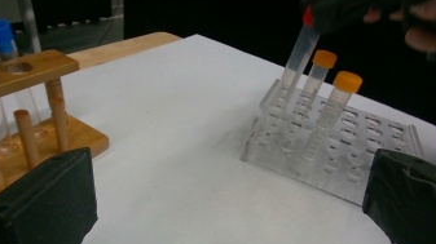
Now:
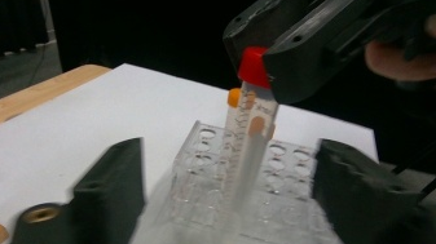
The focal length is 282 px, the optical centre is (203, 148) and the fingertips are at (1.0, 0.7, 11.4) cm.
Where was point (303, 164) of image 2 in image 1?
[374, 128]
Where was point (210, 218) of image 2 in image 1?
[279, 163]
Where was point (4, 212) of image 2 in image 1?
[107, 128]
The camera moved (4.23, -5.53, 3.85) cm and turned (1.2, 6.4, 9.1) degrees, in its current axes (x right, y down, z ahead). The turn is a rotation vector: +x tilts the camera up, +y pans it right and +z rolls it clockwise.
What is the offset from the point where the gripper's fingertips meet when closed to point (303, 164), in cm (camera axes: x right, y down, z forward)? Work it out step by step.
Same point in image 1: (374, 128)
Lens distortion: small
Corrected for the turn = (374, 128) rotated by (-1.2, -6.4, -9.1) degrees = (329, 112)
Disparity in y = 112 − 164 = -52 px
Pixels from centre = 112 − 148 = -36 px
Depth = (focal length × move down − pixels from centre × move ahead) ÷ disparity = (282 × (-5.53) − (-36) × 3.85) ÷ (-52) = (-1559.46 − (-138.6)) ÷ (-52) = -1420.86 ÷ (-52) = 27.3 cm
Right of the camera = (x − centre x) × depth ÷ focal length = (303 − 203) × 27.3 ÷ 282 = 9.7 cm
Down from the camera = (y − centre y) × depth ÷ focal length = (164 − 148) × 27.3 ÷ 282 = 1.5 cm
From the fingertips = (right, down, depth) − fingertips = (9.7, 1.5, 27.3) − (1.0, 0.7, 11.4) = (8.7, 0.8, 15.9) cm
Between the fingers? no
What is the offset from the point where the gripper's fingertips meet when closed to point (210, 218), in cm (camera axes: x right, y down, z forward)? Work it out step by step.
Same point in image 1: (279, 163)
Lens distortion: small
Corrected for the turn = (279, 163) rotated by (-1.2, -6.4, -9.1) degrees = (248, 159)
Disparity in y = 159 − 218 = -59 px
Pixels from centre = 159 − 148 = 11 px
Depth = (focal length × move down − pixels from centre × move ahead) ÷ disparity = (282 × (-5.53) − 11 × 3.85) ÷ (-59) = (-1559.46 − 42.35) ÷ (-59) = -1601.81 ÷ (-59) = 27.1 cm
Right of the camera = (x − centre x) × depth ÷ focal length = (210 − 203) × 27.1 ÷ 282 = 0.7 cm
Down from the camera = (y − centre y) × depth ÷ focal length = (218 − 148) × 27.1 ÷ 282 = 6.7 cm
From the fingertips = (right, down, depth) − fingertips = (0.7, 6.7, 27.1) − (1.0, 0.7, 11.4) = (-0.3, 6.0, 15.7) cm
Between the fingers? no
